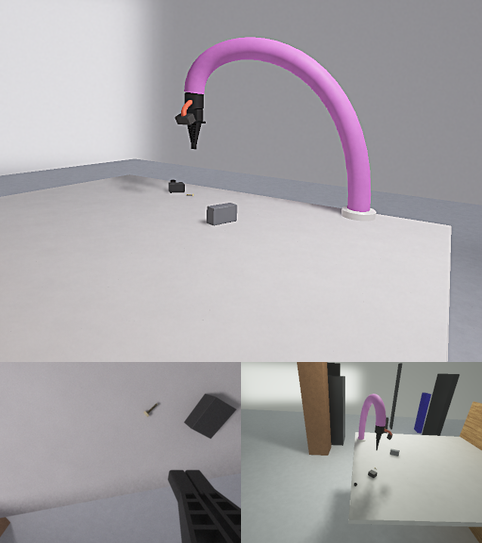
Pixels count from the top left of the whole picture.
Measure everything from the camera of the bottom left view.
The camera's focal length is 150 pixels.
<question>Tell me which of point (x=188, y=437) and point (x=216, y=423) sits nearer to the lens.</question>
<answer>point (x=216, y=423)</answer>
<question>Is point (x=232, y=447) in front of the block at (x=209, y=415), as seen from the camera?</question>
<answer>no</answer>
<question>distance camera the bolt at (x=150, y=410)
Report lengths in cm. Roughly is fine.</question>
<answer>22 centimetres</answer>
